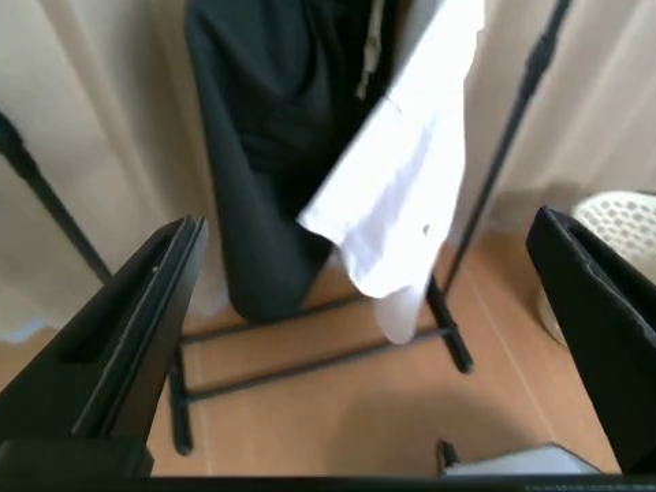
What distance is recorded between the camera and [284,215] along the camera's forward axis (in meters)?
0.520

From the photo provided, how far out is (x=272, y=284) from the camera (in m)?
0.558

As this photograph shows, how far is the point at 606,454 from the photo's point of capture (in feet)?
3.487

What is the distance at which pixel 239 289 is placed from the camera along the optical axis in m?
0.568

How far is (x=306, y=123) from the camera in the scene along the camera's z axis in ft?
1.474

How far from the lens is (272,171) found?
0.471 meters

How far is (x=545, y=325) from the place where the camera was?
126.3cm

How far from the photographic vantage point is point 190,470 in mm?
1067

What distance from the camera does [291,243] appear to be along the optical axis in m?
0.550
